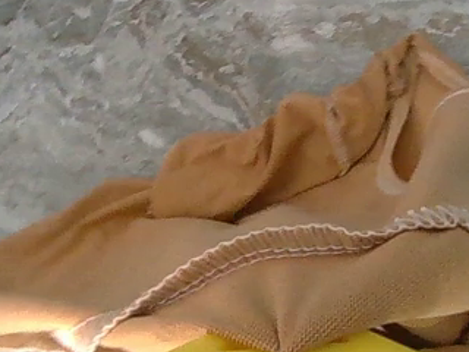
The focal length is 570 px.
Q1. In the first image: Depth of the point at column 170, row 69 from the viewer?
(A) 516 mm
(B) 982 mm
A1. A

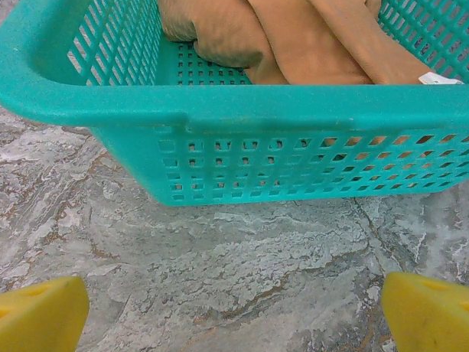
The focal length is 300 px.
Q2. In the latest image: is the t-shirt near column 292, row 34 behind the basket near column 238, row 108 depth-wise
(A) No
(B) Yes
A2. B

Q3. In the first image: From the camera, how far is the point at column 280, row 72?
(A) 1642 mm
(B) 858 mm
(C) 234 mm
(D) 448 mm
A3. D

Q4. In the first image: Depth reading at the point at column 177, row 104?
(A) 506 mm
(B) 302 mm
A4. A

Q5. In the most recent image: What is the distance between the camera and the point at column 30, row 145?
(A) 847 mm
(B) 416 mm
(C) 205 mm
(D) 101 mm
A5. C

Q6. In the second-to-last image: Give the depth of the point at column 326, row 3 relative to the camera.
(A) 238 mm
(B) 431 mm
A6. B

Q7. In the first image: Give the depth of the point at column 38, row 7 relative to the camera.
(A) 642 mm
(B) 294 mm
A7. A

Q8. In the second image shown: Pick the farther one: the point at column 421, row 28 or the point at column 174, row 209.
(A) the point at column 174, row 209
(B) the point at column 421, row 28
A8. B

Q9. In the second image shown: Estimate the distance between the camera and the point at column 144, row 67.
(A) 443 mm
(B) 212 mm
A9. B

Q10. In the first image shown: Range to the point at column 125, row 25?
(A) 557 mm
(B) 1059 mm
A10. A

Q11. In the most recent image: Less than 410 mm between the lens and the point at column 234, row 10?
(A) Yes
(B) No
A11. A

